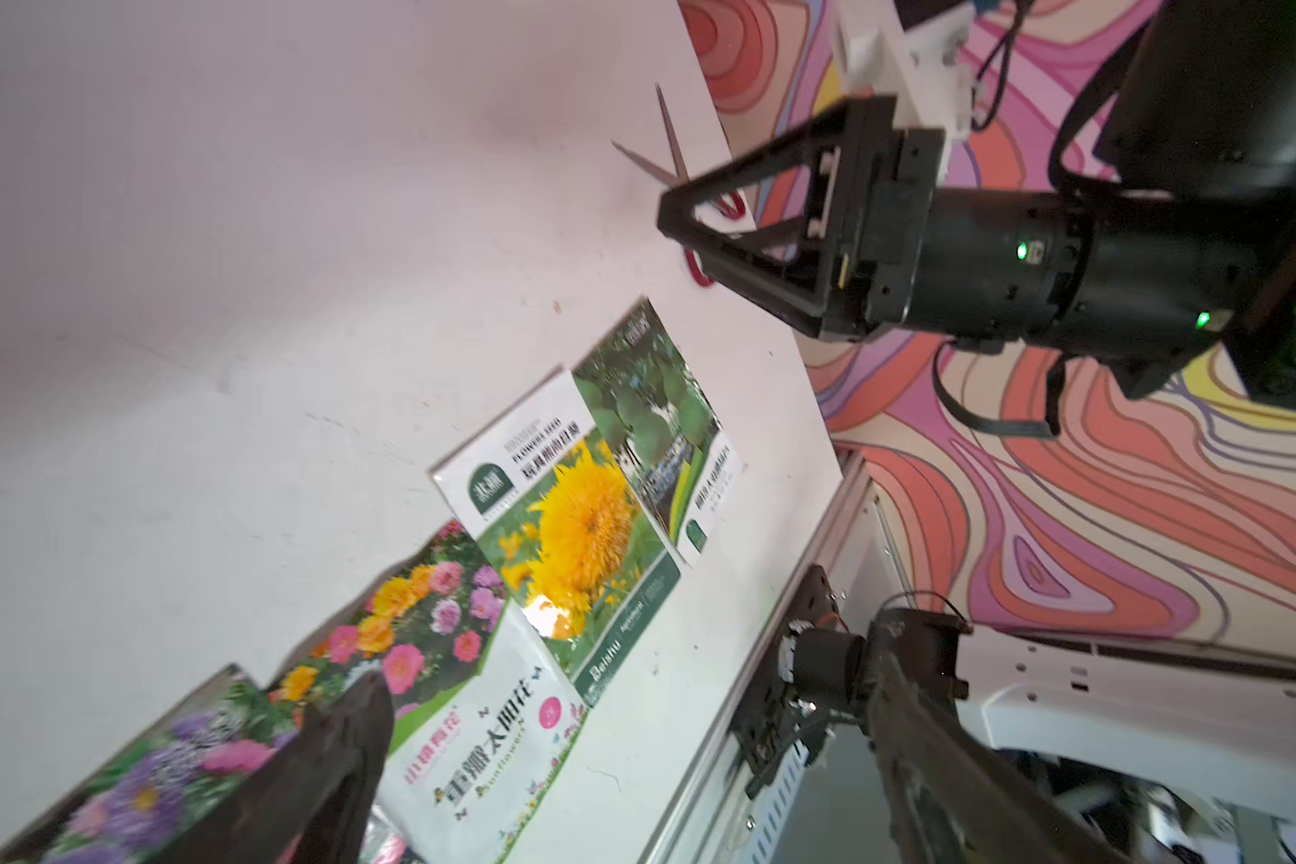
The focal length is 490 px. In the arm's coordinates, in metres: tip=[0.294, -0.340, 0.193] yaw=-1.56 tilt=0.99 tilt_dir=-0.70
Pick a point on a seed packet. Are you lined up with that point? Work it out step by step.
Seed packet: at (644, 395)
Spot straight below the gripper: (340, 611)
Gap right in the picture ≈ 0.196 m
Gap up in the picture ≈ 0.133 m
Picture right, in the arm's axes = (cos(yaw), sin(yaw)) = (cos(-1.56), sin(-1.56)) = (0.011, -1.000)
Picture up, in the arm's axes = (-sin(yaw), cos(yaw)) = (1.000, 0.011)
Move = gap right × picture right + gap up × picture up = 0.196 × (0.011, -1.000) + 0.133 × (1.000, 0.011) = (0.135, -0.195) m
New position = tip + move = (0.294, -0.340) + (0.135, -0.195) = (0.429, -0.535) m
Distance to move = √(0.135² + (-0.195)²) = 0.237 m
Lined up (within 0.02 m)? 0.237 ≥ 0.02, so no
